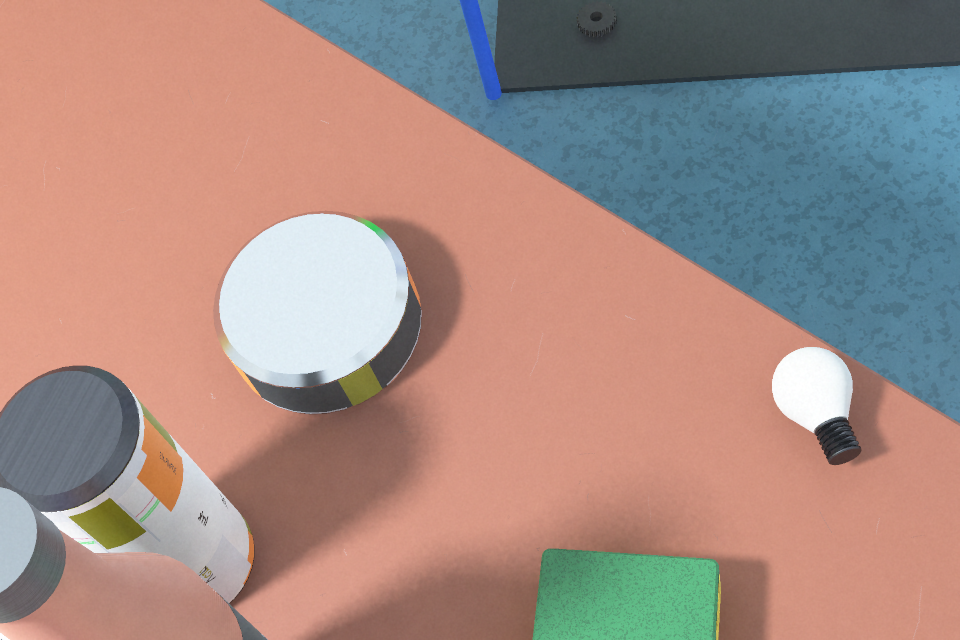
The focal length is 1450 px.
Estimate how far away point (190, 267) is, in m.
0.666
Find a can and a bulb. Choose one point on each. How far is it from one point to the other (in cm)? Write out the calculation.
Can: pixel (318, 312), depth ≈ 60.1 cm
Bulb: pixel (818, 399), depth ≈ 55.4 cm
Offset across the image ≈ 19.9 cm
Depth offset = 60.1 − 55.4 = 4.7 cm
Total distance = √(offset across the image² + depth offset²) = √(19.9² + 4.7²) = 20.4 cm
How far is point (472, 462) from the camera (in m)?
0.596
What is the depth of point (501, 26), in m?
1.533
